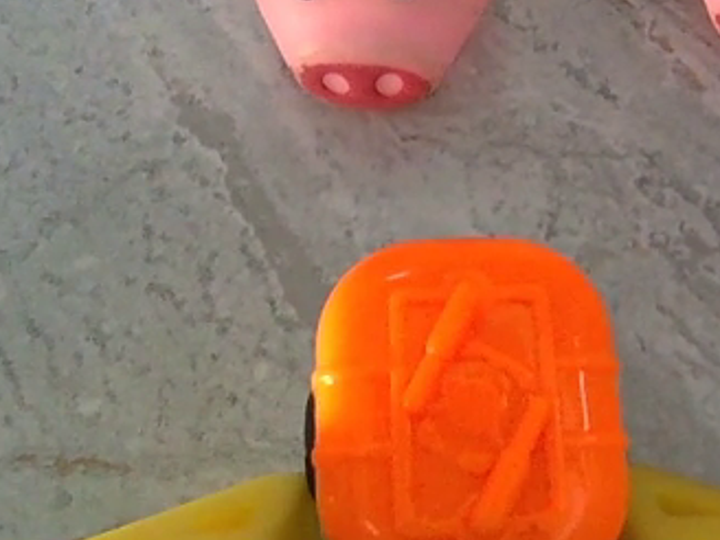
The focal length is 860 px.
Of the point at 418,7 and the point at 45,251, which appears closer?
the point at 418,7

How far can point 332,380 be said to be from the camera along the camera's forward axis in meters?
0.072

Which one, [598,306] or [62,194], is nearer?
[598,306]

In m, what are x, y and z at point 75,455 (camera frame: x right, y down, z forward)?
(-0.034, 0.022, 0.109)

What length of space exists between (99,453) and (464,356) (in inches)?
2.26

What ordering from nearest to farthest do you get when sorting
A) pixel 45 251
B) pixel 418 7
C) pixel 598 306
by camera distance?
1. pixel 598 306
2. pixel 418 7
3. pixel 45 251

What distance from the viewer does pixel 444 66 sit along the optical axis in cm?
10.4

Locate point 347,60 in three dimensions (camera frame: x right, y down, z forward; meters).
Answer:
(-0.001, -0.025, 0.100)

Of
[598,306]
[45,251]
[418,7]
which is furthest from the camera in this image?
[45,251]

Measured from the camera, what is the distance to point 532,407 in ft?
0.223

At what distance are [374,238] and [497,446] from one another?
0.153 ft

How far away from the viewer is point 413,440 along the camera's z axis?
0.226 ft

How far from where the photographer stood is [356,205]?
0.111 metres

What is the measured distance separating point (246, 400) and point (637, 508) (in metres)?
0.048

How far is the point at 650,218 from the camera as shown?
0.342 ft

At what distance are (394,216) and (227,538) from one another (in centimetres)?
4.6

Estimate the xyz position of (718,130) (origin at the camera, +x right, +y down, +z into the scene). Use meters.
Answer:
(0.046, -0.018, 0.106)

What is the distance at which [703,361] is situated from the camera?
99 millimetres

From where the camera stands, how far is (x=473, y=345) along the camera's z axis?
70 mm

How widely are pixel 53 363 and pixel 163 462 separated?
0.064 feet

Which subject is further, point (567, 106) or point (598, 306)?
point (567, 106)

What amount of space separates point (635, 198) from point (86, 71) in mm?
78

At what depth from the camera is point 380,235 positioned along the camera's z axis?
0.360ft
